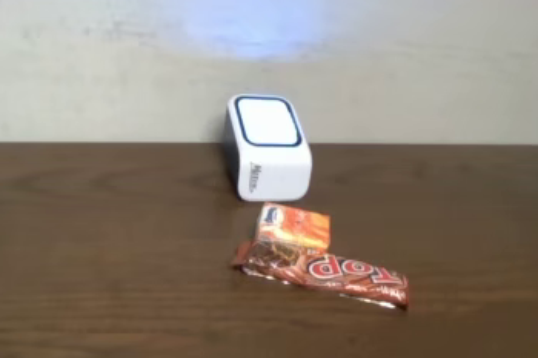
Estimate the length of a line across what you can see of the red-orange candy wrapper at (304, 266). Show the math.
True size: about 16.8 cm
Opposite edges: (237, 251), (406, 291)
Apparent size = sqrt((406 - 237)^2 + (291 - 251)^2) = 174 px
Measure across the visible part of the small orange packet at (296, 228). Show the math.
True size: about 7.6 cm
Opposite edges: (259, 220), (330, 235)
Apparent size = sqrt((330 - 259)^2 + (235 - 220)^2) = 73 px
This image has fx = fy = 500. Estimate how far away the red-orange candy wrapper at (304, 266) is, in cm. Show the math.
Distance from the camera = focal length * true size / apparent size = 500 * 16.8 / 174 = 48.3 cm
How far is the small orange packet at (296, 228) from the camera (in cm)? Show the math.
Distance from the camera = focal length * true size / apparent size = 500 * 7.6 / 73 = 52.1 cm
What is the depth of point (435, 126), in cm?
78.0
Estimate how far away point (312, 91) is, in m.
0.69
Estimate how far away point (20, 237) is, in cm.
47.6
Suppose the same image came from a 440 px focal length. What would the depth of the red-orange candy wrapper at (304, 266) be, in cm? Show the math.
Distance from the camera = focal length * true size / apparent size = 440 * 16.8 / 174 = 42.5 cm
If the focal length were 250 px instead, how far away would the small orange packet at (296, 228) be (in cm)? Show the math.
Distance from the camera = focal length * true size / apparent size = 250 * 7.6 / 73 = 26.0 cm
